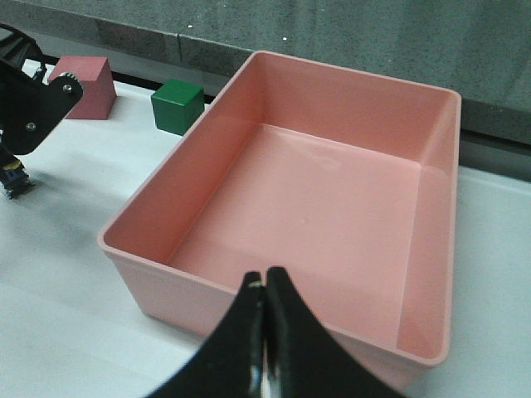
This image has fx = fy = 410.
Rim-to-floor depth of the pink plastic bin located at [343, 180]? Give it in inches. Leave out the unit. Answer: 3.9
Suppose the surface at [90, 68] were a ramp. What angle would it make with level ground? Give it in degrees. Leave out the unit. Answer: 1
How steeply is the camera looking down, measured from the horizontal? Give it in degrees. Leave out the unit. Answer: 47
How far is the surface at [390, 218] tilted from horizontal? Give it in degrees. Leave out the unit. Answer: 1
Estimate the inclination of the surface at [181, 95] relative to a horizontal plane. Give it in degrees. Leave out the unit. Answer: 0
